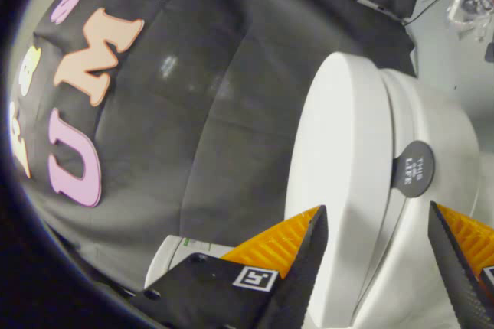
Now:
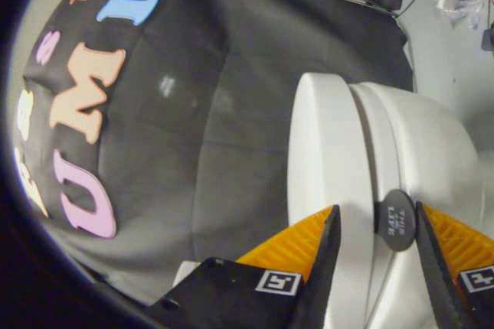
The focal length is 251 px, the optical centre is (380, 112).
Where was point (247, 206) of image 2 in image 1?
[240, 187]
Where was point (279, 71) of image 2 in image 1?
[291, 60]
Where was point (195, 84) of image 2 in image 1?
[208, 62]
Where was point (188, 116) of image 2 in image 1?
[196, 93]
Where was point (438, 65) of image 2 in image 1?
[441, 72]
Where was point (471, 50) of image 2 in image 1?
[474, 61]
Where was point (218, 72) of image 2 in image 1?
[232, 54]
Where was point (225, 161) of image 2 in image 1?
[226, 140]
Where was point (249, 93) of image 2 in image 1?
[258, 78]
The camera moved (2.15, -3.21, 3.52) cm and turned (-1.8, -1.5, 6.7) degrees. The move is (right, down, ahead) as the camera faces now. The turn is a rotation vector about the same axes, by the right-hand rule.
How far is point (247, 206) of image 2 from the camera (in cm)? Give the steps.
Match in image 1: (240, 187)
Lens distortion: too large to triangulate
Depth: about 53.4 cm
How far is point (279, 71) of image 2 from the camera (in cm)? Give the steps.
Match in image 1: (291, 60)
Lens distortion: too large to triangulate
Depth: about 72.0 cm
